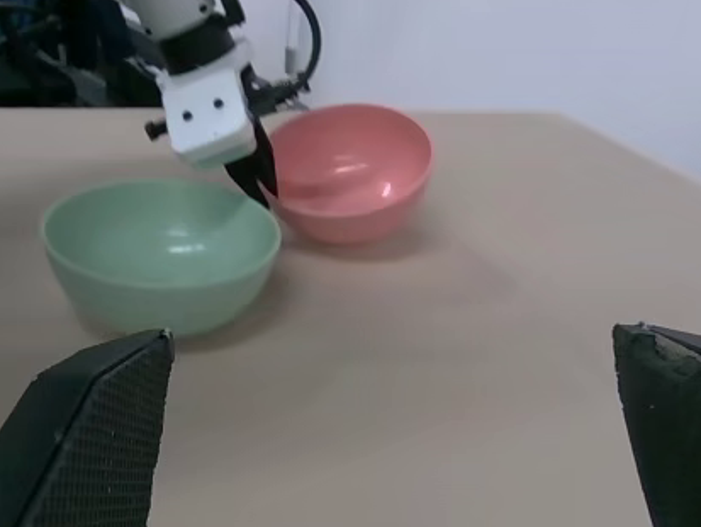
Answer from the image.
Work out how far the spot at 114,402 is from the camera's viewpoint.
Looks like 0.077 m.
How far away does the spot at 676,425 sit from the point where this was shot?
I'd say 0.082 m.
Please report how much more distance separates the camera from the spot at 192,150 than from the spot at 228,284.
Depth difference is 0.065 m.
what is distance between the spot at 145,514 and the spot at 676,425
The distance is about 0.069 m.
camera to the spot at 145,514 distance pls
Maybe 0.086 m.
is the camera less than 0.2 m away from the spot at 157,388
Yes.
